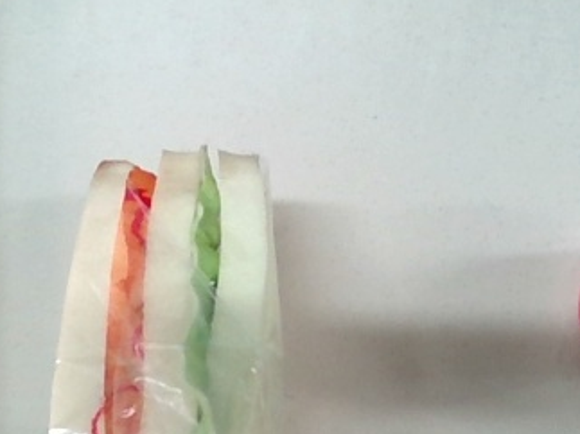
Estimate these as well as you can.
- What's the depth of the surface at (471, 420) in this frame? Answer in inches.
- The z-distance from the camera to the surface at (471, 420) is 9.5 inches.
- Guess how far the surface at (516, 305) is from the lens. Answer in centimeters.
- From where the picture was taken, the surface at (516, 305) is about 23.9 centimeters away.
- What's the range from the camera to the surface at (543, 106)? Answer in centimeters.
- Relative to the camera, the surface at (543, 106) sits at a depth of 23.7 centimeters.
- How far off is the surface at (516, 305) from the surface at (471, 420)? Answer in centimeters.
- Measured in 3D, the distance from the surface at (471, 420) to the surface at (516, 305) is 4.2 centimeters.
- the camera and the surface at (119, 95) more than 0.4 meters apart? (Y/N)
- N
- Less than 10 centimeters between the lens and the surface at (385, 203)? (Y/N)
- N
